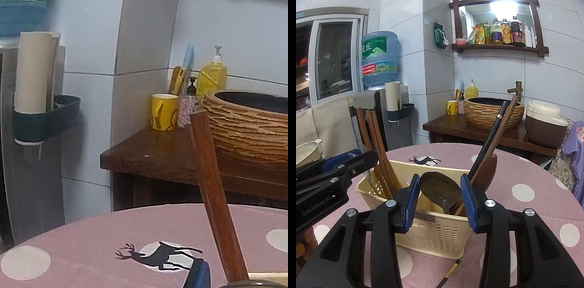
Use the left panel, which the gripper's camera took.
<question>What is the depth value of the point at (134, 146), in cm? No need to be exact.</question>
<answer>About 87 centimetres.</answer>
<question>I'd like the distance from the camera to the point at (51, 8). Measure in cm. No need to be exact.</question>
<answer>Roughly 85 centimetres from the viewpoint.</answer>
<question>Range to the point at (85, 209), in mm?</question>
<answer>Somewhere near 969 millimetres.</answer>
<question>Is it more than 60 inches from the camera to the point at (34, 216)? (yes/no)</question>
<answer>no</answer>
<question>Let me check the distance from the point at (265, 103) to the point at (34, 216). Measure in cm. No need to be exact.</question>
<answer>Just about 75 centimetres.</answer>
